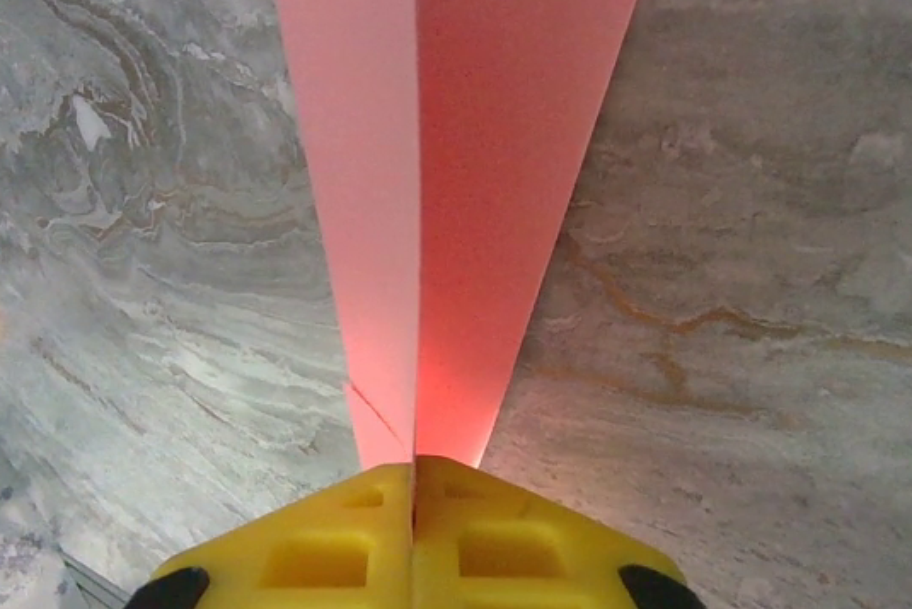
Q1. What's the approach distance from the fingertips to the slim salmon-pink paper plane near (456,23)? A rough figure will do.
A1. I'd say 0.04 m.

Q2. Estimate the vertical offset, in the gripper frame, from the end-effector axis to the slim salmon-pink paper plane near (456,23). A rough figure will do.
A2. You'd move 0.06 m up.

